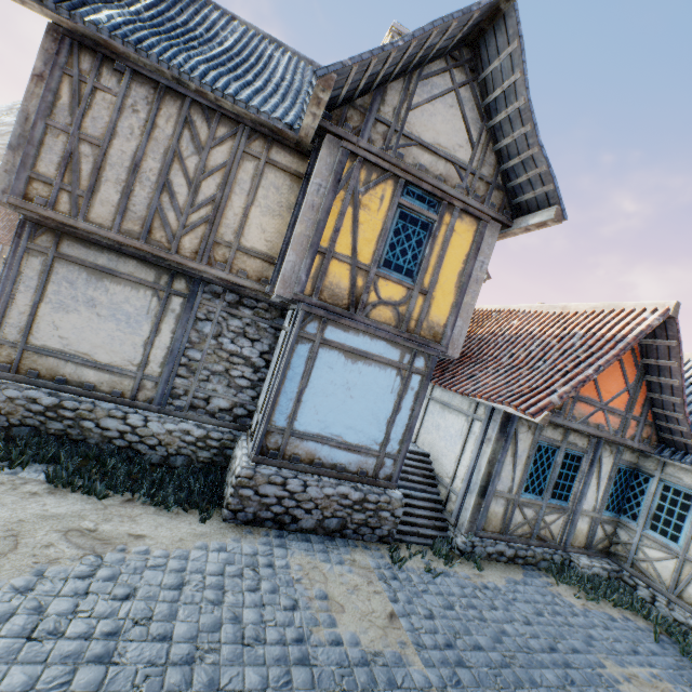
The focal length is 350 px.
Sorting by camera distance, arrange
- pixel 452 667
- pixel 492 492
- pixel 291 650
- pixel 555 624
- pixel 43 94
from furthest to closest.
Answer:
pixel 492 492 → pixel 555 624 → pixel 43 94 → pixel 452 667 → pixel 291 650

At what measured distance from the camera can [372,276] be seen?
661 cm

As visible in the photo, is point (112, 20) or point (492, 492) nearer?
point (112, 20)

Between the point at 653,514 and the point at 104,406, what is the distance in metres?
12.5

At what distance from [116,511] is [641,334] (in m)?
9.80

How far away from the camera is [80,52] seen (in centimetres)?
572

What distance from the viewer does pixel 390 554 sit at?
6.59 m

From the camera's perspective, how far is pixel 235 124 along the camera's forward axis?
651 centimetres

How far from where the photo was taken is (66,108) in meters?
5.74

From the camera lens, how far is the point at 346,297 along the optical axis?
21.5 feet

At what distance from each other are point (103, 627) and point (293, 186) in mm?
7093

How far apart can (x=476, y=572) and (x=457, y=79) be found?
32.0 feet

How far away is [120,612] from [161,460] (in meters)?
3.58

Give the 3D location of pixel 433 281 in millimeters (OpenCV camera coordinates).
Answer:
(1760, -1301, 6996)

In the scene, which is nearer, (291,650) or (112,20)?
(291,650)

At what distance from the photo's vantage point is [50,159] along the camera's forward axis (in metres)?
5.74

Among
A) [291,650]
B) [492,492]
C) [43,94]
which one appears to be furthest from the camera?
[492,492]

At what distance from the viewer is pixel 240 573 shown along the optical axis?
4.86 metres

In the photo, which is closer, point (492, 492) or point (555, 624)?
point (555, 624)

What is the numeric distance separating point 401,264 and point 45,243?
6.59 meters

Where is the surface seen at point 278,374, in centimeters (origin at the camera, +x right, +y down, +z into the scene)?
(-123, 52, 630)

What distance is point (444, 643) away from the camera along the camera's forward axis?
4.79 m

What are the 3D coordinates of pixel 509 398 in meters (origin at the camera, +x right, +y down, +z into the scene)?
(3.36, 1.08, 7.09)
